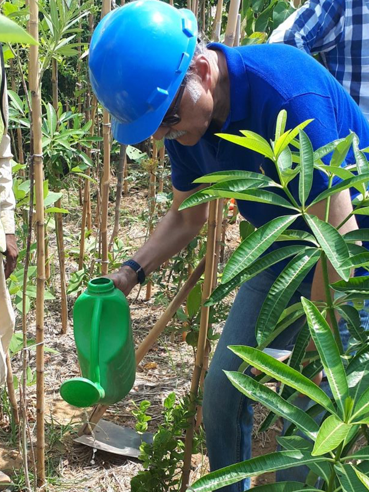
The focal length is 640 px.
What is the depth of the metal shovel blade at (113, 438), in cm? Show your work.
Edges: (74, 438), (138, 456)
Real size ≈ 25.4 cm
Size in the image = √((138 − 74)² + (456 − 438)²) = 66 px
Depth = focal length × real size / size in the image = 640 × 25.4 / 66 = 246.3 cm
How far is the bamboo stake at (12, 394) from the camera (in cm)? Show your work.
Edges: (6, 354), (18, 425)
Real size ≈ 27.4 cm
Size in the image = √((18 − 6)² + (425 − 354)²) = 72 px
Depth = focal length × real size / size in the image = 640 × 27.4 / 72 = 243.6 cm
